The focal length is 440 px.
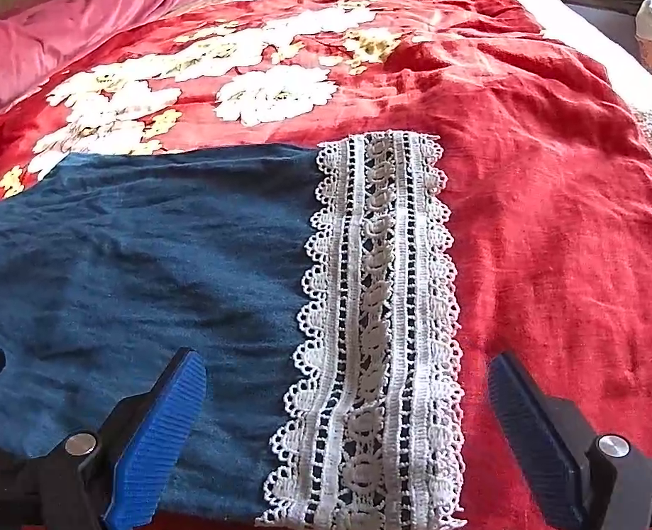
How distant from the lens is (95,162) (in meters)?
0.301

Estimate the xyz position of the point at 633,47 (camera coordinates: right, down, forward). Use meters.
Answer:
(1.108, -0.774, 1.133)

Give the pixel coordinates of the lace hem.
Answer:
[379,336]

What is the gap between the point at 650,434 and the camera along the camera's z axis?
13.0 cm

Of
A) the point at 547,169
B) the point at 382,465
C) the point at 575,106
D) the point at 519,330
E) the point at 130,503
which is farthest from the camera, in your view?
the point at 575,106

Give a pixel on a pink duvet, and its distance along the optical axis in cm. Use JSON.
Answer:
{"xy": [18, 54], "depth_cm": 53.8}

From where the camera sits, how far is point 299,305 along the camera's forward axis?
0.625ft

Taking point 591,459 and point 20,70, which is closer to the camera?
point 591,459

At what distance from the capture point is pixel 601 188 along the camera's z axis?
220 millimetres

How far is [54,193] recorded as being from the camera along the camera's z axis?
0.953 feet

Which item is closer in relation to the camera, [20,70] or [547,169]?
[547,169]

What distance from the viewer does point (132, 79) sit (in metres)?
0.439

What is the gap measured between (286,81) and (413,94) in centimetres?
13.1

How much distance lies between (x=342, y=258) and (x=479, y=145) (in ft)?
0.408

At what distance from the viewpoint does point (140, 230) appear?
0.238 m

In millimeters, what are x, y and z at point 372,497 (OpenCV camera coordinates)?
(14, 76, 127)

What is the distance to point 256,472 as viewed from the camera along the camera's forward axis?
145 mm

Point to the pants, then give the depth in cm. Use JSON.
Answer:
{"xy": [102, 260], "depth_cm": 22.8}

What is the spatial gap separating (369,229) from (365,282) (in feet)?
0.092

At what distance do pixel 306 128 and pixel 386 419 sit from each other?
9.07 inches
